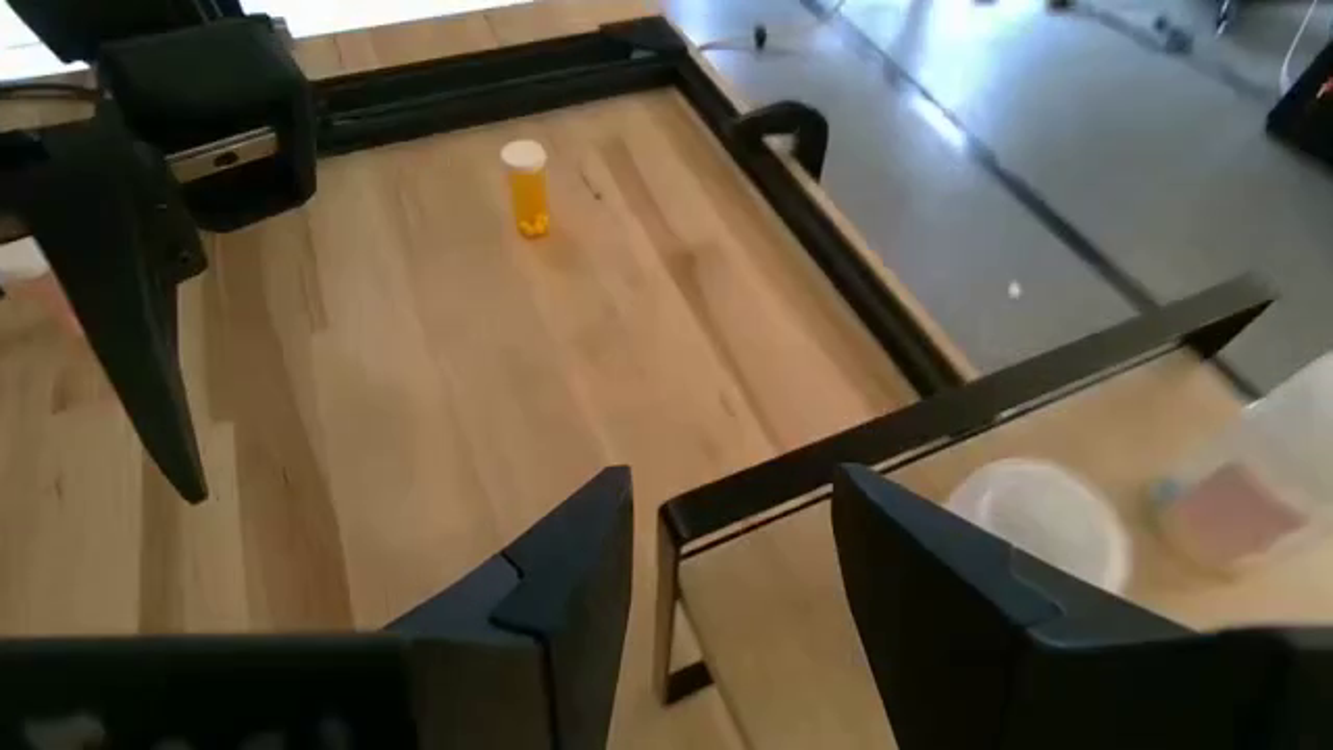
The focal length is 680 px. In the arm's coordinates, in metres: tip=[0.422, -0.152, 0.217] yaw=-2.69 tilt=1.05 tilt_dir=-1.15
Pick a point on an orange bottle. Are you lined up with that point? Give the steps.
Orange bottle: pixel (527, 188)
Where the gripper would land if it went straight down: (711, 641)
Gap right in the image ≈ -0.100 m
Gap up in the image ≈ 0.306 m
Image right, in the arm's axes = (cos(yaw), sin(yaw)) = (cos(-2.69), sin(-2.69)) = (-0.900, -0.436)
Image up, in the arm's axes = (-sin(yaw), cos(yaw)) = (0.436, -0.900)
Move = gap right * image right + gap up * image up = -0.100 * (-0.900, -0.436) + 0.306 * (0.436, -0.900) = (0.223, -0.232) m
New position = tip + move = (0.422, -0.152) + (0.223, -0.232) = (0.645, -0.384) m
Length of the move = sqrt(0.223^2 + (-0.232)^2) = 0.322 m
Lined up (within 0.02 m)? 0.322 >= 0.02, so no
